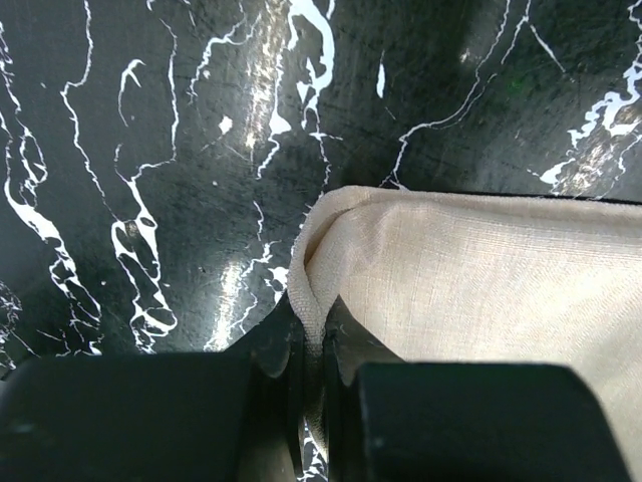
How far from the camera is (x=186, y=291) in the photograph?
20.1 cm

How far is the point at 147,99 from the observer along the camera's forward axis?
148 millimetres

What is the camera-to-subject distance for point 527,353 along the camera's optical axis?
0.176m

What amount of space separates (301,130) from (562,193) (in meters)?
0.095

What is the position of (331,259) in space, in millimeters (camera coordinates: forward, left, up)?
(151, -3, -6)

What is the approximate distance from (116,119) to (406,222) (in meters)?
0.122

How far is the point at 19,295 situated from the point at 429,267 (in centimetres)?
23.7

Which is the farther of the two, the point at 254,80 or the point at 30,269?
the point at 30,269

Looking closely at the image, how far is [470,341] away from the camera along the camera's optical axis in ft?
0.588

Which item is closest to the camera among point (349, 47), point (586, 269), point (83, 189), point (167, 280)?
point (349, 47)

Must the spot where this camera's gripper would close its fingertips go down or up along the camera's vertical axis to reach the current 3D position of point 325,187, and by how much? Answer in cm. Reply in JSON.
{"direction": "up", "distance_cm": 4.2}

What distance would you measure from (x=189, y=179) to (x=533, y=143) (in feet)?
0.430

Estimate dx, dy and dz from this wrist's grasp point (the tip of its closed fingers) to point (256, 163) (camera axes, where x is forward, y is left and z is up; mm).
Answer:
(4, 24, 51)

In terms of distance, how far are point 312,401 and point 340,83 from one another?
0.328 feet

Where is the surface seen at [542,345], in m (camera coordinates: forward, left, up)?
(0.172, -0.098, -0.045)

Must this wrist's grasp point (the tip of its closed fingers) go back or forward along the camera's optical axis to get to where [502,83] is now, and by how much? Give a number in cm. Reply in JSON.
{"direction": "back", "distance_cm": 2.7}

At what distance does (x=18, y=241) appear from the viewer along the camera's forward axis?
20.6 centimetres

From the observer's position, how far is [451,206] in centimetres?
14.8

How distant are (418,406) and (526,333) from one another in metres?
0.155

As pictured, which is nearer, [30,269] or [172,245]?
[172,245]

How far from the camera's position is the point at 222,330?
0.213m

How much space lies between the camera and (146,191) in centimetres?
17.1

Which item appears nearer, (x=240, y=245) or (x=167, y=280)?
(x=240, y=245)

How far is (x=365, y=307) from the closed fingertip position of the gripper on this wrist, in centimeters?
3.5

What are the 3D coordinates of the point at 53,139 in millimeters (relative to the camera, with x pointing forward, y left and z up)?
(166, 115, 45)

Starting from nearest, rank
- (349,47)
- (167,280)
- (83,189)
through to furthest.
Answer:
(349,47) < (83,189) < (167,280)

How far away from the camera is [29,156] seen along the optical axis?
173mm
